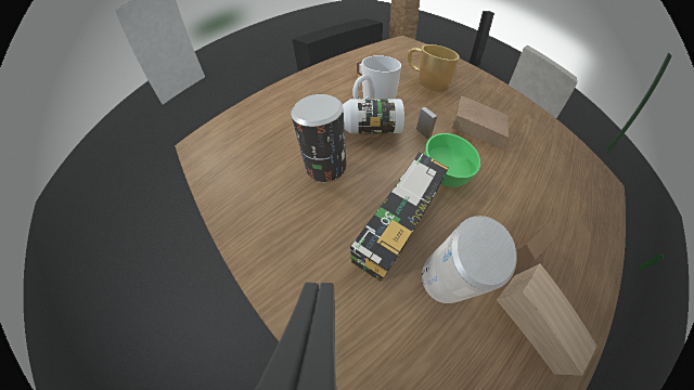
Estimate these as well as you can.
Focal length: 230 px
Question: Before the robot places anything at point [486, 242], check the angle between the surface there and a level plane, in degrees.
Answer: roughly 0 deg

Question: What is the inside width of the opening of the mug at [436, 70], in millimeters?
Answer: roughly 84 mm

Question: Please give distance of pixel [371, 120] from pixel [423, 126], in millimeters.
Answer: roughly 103 mm

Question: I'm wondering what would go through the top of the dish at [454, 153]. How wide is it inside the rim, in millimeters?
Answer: roughly 90 mm

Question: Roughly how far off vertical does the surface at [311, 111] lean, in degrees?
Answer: roughly 90 deg

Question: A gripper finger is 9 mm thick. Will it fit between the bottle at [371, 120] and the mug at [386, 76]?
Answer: yes

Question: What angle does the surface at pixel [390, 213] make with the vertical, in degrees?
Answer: roughly 90 deg

